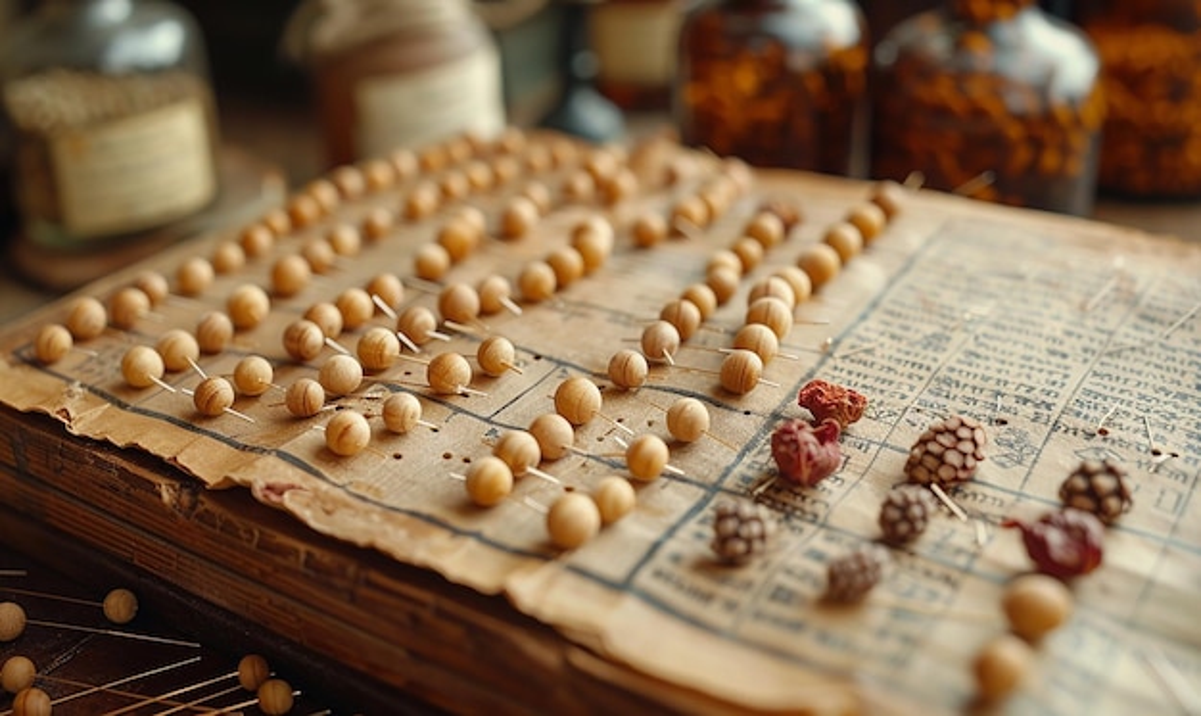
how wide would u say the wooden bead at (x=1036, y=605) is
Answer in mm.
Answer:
Close to 10 mm.
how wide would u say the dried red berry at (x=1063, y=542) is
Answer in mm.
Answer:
Close to 11 mm.
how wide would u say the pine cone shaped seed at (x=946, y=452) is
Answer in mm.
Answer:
Close to 11 mm.
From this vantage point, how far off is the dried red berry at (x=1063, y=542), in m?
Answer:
That's 0.30 m.
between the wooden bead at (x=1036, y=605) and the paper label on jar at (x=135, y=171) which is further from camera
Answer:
The paper label on jar is further.
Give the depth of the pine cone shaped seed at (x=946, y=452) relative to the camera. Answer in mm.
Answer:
Maybe 323 mm.
